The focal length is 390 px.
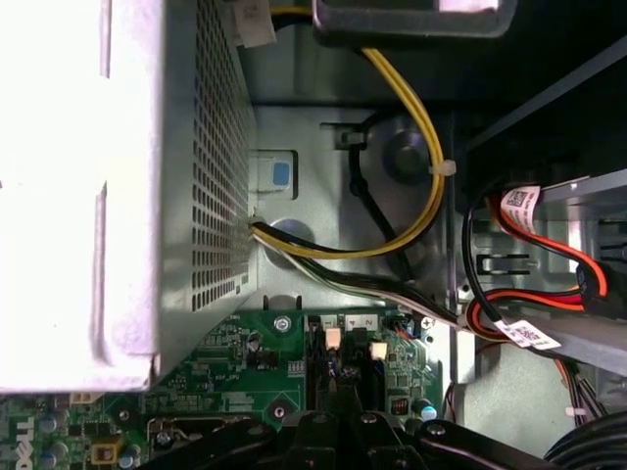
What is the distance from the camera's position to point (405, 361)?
7.69 inches

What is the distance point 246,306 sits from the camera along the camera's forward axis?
0.198 metres

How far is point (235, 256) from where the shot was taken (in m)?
0.128

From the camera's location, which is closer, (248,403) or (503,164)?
(503,164)

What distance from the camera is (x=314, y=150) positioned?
0.209 m

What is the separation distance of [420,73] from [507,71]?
3.6 cm

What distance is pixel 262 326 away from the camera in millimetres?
193

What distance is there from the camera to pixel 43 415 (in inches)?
7.25

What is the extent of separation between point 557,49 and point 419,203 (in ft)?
0.300

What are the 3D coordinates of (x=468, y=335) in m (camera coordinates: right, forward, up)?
(0.082, 0.203, -0.050)

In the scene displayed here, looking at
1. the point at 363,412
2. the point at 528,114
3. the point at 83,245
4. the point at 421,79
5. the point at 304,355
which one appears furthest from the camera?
the point at 304,355

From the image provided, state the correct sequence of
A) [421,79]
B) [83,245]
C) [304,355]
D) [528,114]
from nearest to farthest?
1. [83,245]
2. [528,114]
3. [421,79]
4. [304,355]

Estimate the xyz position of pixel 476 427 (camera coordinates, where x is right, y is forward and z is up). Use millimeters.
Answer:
(90, 210, -102)

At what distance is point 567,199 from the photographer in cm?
13.3

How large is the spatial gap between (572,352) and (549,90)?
91 millimetres

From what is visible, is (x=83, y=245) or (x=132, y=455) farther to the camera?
(x=132, y=455)

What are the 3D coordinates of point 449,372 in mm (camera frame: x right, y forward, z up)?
(73, 206, -71)

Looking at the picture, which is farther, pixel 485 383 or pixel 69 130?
pixel 485 383

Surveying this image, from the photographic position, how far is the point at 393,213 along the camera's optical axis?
0.209 metres

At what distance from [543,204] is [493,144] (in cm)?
4.6

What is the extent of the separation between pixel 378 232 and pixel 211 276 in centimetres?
13.2

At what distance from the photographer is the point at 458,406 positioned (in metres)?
0.209

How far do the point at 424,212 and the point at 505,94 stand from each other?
3.49 inches
